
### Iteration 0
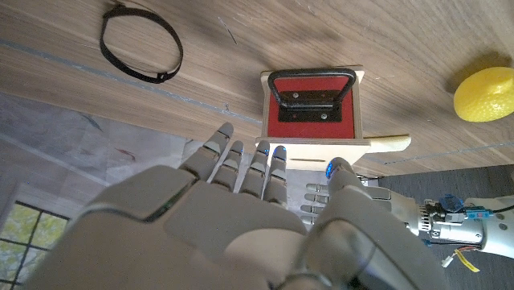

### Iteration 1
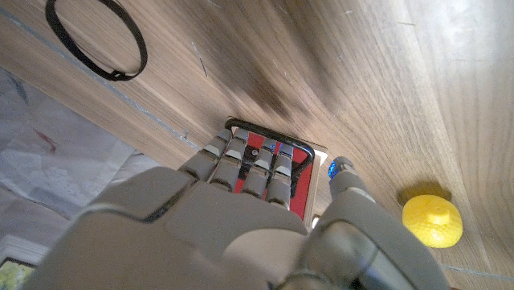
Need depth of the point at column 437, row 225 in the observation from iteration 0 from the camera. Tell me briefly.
Close to 12 in.
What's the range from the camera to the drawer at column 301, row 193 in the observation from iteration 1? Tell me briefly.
Its depth is about 8 in.
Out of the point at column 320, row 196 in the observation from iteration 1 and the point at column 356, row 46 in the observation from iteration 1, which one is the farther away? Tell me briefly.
That would be the point at column 320, row 196 in the observation from iteration 1.
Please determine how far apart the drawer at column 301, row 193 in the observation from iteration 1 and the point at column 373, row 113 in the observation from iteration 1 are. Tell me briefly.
Around 4 in, point to point.
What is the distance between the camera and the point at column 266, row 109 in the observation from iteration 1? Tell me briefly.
Roughly 9 in.
